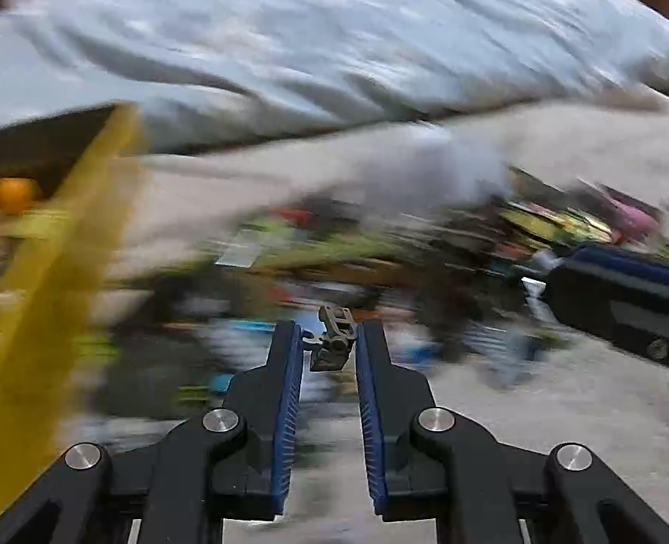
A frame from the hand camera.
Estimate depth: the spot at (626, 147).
The depth is 44.5 cm.
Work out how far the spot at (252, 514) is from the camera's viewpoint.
It's roughly 7.2 cm from the lens.
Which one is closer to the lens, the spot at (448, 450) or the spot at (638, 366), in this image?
The spot at (448, 450) is closer to the camera.
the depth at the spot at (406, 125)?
Somewhere near 52.6 cm.
